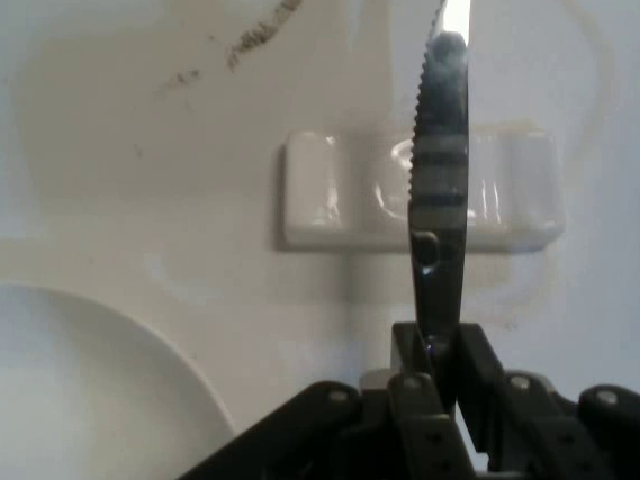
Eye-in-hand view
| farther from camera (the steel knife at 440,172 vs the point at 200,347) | the point at 200,347 |
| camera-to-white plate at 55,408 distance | 9.1 inches |
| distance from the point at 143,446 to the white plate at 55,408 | 1.3 inches |
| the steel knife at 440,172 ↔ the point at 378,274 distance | 3.1 inches |
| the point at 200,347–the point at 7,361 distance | 2.6 inches |
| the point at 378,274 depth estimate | 9.7 inches |
